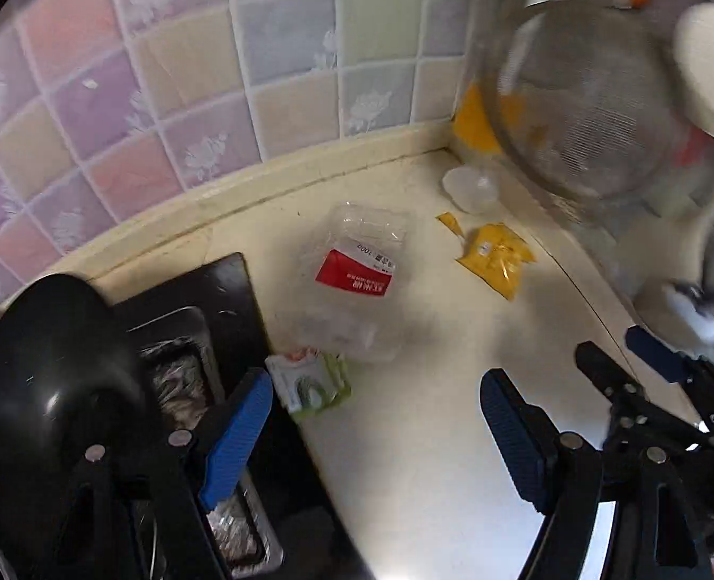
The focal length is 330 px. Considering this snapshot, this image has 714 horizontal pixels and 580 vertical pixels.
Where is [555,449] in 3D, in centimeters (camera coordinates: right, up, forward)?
(5.1, -4.2, 6.6)

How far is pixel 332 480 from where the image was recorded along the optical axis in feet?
0.750

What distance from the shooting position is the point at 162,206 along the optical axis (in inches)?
12.81

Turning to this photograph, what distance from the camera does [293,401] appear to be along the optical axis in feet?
0.833

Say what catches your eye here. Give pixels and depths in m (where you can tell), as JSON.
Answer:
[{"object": "yellow packet", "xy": [498, 259], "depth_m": 0.293}, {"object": "green-and-white wrapper", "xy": [310, 380], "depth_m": 0.269}, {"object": "black stove", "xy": [215, 343], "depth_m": 0.283}, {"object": "red label", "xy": [358, 269], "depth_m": 0.281}, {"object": "black domed lid", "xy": [51, 370]}, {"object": "metal mesh strainer", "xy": [586, 105]}]

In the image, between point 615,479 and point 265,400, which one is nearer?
point 615,479

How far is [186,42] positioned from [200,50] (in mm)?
18

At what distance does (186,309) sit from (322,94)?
266 millimetres

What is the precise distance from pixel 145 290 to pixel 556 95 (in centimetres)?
44.9

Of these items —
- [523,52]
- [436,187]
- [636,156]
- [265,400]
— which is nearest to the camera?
[265,400]

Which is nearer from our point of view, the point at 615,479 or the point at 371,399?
the point at 615,479

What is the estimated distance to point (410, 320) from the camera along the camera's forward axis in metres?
0.300

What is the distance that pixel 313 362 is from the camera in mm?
279

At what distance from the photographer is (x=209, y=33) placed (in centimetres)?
20.0

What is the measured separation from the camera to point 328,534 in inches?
7.86

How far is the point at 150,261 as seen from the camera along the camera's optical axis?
1.124 ft

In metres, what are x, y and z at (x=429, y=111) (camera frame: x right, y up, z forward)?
(0.095, 0.239, 0.382)

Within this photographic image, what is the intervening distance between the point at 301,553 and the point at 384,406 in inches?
5.74
